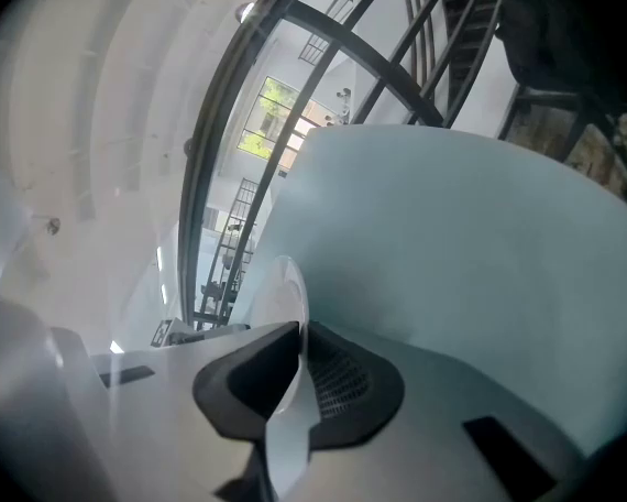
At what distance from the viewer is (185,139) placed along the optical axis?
4.058 metres

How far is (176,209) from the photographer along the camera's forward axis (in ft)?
11.787

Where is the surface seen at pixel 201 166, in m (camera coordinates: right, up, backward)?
(-0.329, 0.246, -0.395)

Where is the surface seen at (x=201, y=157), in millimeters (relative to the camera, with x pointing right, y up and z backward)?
(-318, 264, -375)

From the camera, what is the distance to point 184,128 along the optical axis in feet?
12.051

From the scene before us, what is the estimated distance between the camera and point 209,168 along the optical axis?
41.5cm

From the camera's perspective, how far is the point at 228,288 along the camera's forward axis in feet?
2.607

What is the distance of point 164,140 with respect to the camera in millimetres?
3093

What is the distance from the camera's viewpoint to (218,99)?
288mm

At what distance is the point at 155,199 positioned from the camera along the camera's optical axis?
323.1cm

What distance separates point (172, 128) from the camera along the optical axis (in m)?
3.116

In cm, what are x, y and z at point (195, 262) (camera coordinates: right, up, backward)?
(-50.8, -5.6, -62.0)
